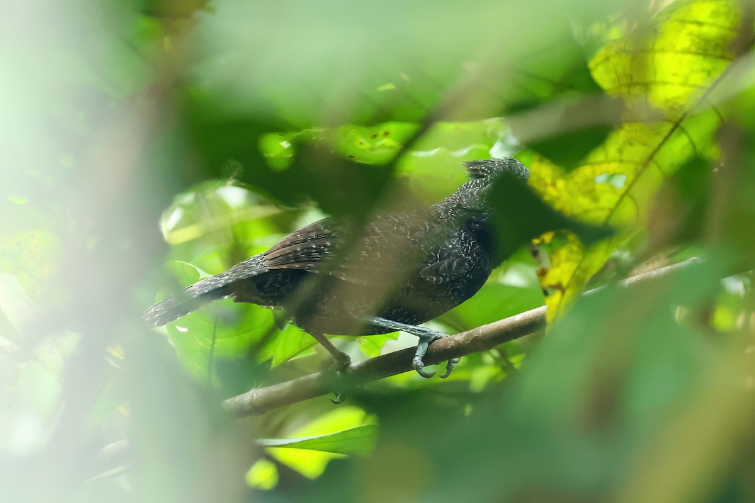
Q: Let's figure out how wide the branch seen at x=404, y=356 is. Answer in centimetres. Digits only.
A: 0.9
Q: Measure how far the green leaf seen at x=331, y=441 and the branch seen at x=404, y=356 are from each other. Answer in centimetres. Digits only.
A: 8.1
